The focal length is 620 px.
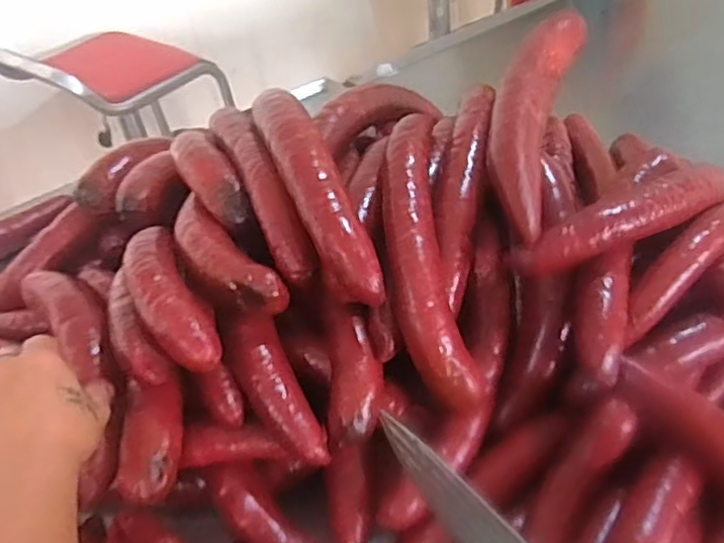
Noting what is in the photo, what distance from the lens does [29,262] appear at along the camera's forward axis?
0.664 m

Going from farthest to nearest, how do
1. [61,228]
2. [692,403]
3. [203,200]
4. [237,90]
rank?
[237,90], [61,228], [203,200], [692,403]

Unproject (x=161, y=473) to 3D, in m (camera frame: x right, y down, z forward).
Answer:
(-0.138, 0.144, 0.451)

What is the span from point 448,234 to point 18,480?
1.017 ft

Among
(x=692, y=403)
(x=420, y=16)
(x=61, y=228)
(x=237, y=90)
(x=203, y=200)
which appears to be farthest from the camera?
(x=420, y=16)

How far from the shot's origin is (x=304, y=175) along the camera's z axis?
0.472 m

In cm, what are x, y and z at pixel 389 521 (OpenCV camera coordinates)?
(2.1, 18.3, 43.8)

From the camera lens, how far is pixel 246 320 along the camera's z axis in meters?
0.482

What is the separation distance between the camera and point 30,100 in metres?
2.046

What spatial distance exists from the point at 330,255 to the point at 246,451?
0.160 meters

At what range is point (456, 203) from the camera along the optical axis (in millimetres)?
489

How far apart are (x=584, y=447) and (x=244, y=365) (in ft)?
0.850

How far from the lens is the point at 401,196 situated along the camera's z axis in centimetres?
47.5

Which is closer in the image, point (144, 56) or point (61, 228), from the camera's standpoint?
point (61, 228)

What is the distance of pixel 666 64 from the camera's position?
5.344ft

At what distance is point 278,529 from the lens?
46.3cm

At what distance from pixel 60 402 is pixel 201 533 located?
7.75 inches

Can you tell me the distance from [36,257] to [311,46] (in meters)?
1.990

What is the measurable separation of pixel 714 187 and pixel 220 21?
2.058 meters

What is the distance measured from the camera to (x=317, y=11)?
243.8cm

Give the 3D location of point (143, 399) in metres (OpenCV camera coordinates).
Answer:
(-0.151, 0.093, 0.461)

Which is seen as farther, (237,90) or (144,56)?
(237,90)

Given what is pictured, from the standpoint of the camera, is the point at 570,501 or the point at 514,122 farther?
the point at 514,122
